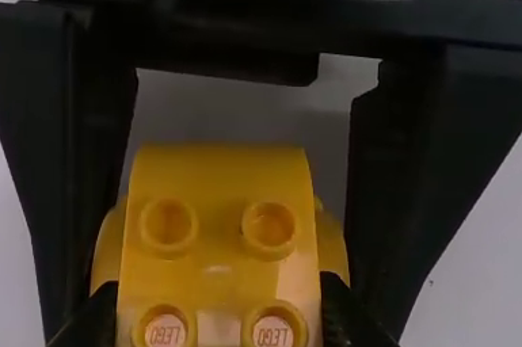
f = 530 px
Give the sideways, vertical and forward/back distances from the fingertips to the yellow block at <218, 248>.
0 mm left, 14 mm up and 1 mm back, gripper frame.
